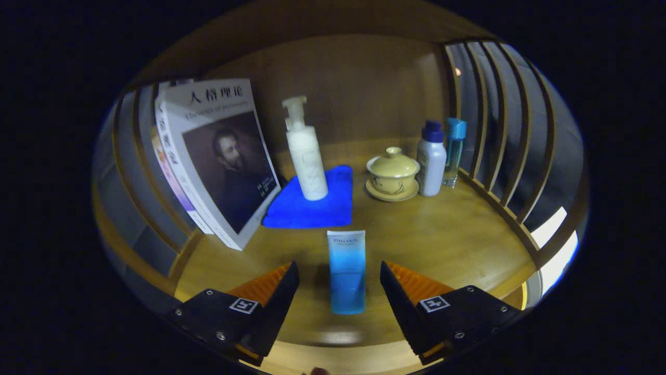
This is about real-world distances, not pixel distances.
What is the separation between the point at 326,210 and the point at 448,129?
0.838ft

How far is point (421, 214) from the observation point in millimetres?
228

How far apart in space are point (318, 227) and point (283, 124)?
0.741 feet

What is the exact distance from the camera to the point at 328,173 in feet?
1.07

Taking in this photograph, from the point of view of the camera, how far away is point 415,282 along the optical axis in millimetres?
96

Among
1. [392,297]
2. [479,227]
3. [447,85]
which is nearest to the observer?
[392,297]

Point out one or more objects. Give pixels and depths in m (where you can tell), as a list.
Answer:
- white pump bottle (306, 155): 0.224 m
- blue folded cloth (312, 205): 0.248 m
- blue-and-white squeeze tube (347, 272)

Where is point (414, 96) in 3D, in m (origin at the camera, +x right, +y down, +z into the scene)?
(0.149, -0.216, 0.252)

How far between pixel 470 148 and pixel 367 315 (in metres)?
0.36

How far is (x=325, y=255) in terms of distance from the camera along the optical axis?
0.634 feet

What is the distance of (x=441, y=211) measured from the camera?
0.22 metres

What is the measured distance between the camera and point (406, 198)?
24.2 cm

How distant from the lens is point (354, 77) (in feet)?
0.77

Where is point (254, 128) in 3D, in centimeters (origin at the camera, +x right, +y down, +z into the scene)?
(-13.2, -12.0, 23.2)

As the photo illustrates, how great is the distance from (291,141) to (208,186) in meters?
0.13

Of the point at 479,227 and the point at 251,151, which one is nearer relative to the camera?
the point at 479,227

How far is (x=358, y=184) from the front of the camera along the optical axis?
0.32 m

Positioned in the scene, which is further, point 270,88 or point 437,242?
point 270,88
